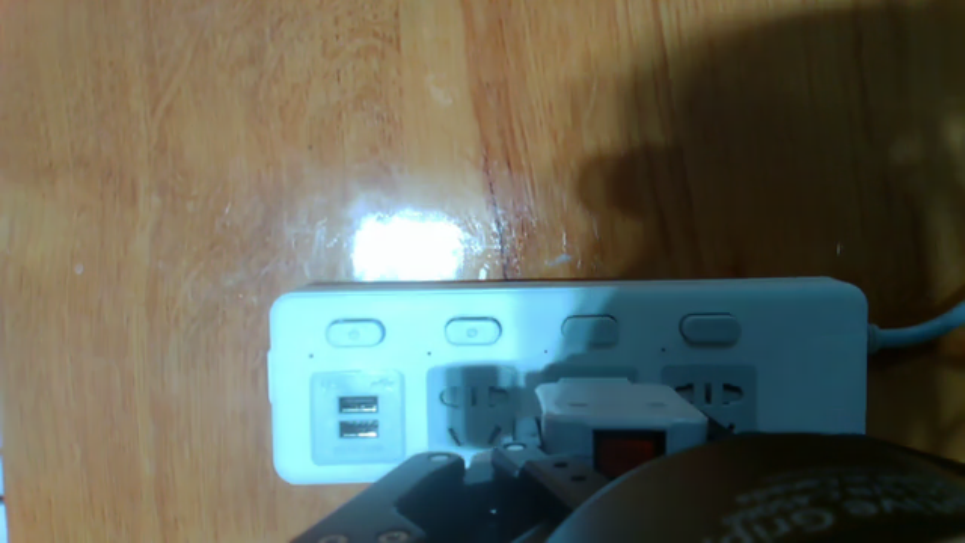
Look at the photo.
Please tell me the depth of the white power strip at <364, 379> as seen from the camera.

9.6 inches.

